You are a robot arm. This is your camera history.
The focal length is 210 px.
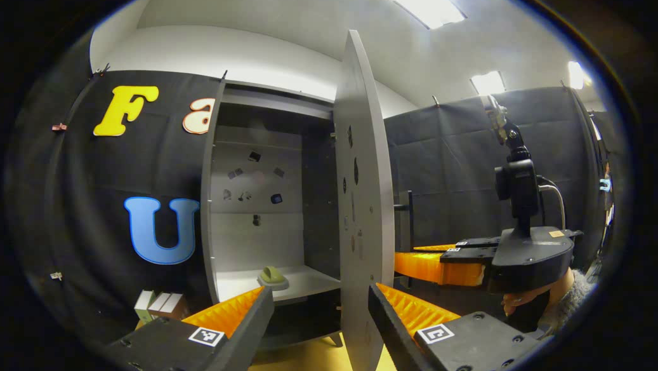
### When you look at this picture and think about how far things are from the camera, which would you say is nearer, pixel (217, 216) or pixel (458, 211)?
Pixel (217, 216)

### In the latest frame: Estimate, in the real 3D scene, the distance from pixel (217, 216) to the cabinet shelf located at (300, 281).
15 inches

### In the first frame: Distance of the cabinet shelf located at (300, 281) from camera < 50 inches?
Yes

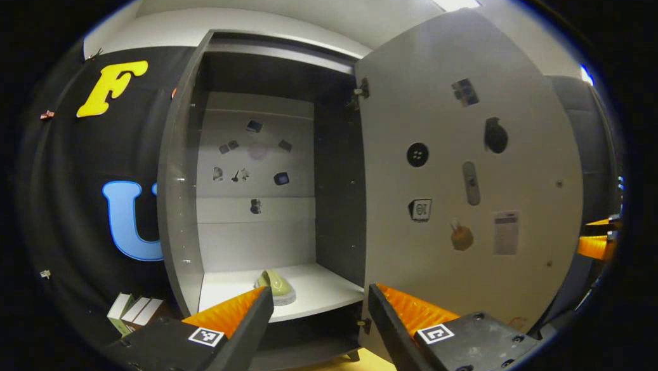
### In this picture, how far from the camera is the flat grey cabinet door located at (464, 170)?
8 inches

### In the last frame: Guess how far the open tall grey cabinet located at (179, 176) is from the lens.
11 inches

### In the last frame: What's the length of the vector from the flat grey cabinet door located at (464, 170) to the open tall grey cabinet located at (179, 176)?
17 inches

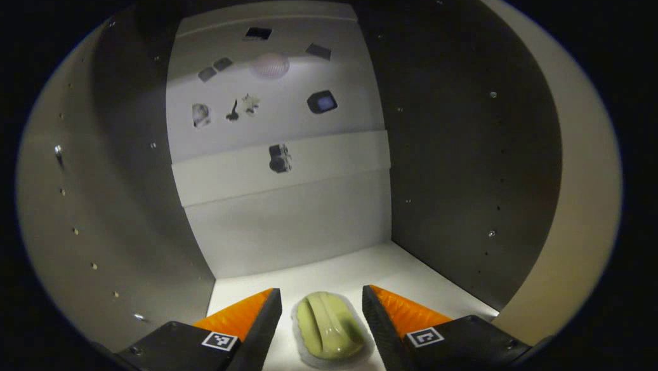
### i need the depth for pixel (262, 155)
11 inches

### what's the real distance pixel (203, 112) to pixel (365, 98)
10 inches

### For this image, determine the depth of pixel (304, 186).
12 inches

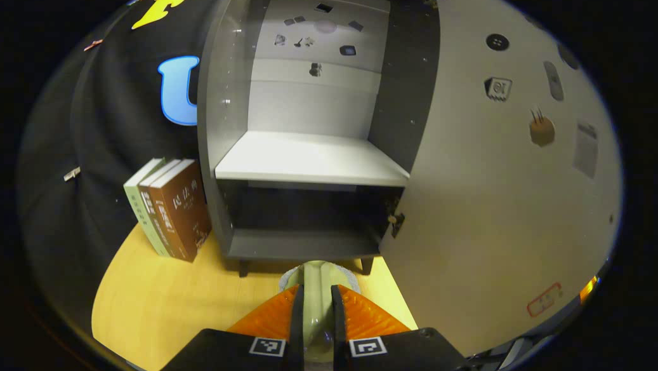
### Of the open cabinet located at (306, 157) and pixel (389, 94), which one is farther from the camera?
Pixel (389, 94)

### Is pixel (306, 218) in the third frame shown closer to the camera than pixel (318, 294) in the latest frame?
No

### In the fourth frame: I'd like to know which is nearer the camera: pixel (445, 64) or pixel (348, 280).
Pixel (348, 280)

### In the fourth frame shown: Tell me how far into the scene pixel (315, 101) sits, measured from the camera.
20 inches

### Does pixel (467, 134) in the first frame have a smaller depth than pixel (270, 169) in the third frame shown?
No

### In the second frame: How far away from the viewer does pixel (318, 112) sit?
25 inches

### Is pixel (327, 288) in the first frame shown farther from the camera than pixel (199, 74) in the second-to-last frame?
Yes

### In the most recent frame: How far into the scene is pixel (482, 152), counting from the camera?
8 inches

